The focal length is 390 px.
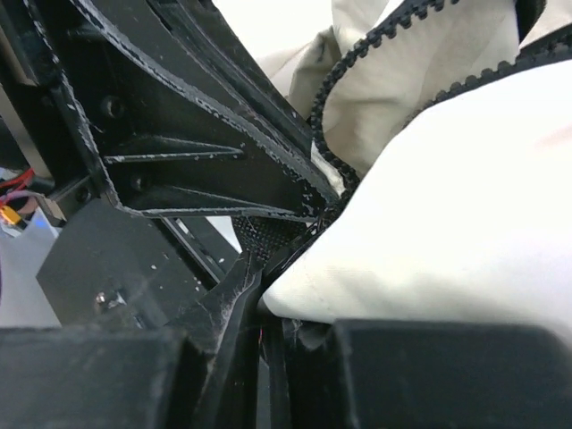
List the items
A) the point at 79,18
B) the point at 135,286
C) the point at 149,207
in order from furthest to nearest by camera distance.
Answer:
1. the point at 135,286
2. the point at 149,207
3. the point at 79,18

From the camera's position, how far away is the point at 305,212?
0.131m

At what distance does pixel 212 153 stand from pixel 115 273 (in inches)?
8.59

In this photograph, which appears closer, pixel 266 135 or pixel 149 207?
pixel 266 135

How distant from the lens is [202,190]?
0.461 feet

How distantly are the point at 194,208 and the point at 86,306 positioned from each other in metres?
0.231

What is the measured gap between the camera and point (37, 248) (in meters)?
0.359

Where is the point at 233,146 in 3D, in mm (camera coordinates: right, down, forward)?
(-17, -22, 124)

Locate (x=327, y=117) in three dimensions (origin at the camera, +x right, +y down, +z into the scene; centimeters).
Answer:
(1.4, -3.2, 12.8)

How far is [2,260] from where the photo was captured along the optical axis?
0.386m

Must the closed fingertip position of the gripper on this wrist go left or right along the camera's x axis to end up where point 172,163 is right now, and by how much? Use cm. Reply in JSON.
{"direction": "left", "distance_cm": 3.2}

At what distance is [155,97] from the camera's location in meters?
0.122

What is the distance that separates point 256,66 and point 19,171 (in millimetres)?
352

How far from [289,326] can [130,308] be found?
238 mm

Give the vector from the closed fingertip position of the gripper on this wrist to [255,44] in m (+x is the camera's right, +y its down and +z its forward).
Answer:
(-0.013, -0.134, 0.113)

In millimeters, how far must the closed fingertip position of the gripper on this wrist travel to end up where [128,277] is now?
186

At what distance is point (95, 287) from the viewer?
12.22 inches

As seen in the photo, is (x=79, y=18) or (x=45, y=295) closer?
(x=79, y=18)

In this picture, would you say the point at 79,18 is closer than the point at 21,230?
Yes

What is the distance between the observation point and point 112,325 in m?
0.293

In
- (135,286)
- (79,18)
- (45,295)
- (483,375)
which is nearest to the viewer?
(483,375)

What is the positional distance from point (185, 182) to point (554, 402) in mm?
127

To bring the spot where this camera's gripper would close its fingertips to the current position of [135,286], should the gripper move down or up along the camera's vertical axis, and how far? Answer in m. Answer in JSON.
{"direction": "down", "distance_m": 0.036}

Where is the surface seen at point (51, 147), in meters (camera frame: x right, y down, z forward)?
(-0.080, -0.023, 0.128)

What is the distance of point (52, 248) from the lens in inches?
13.63

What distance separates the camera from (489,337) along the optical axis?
3.5cm

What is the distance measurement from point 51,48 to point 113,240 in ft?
0.741
